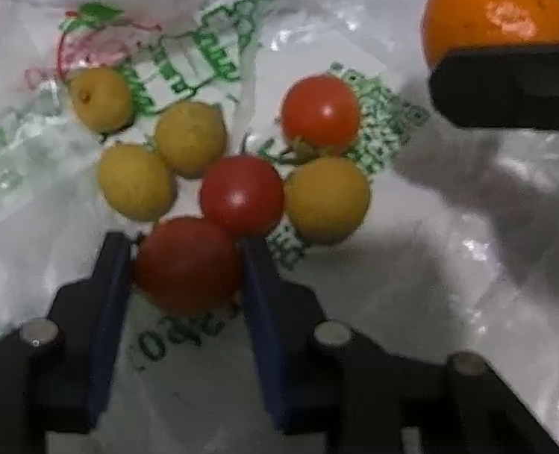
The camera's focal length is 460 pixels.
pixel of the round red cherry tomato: column 188, row 275
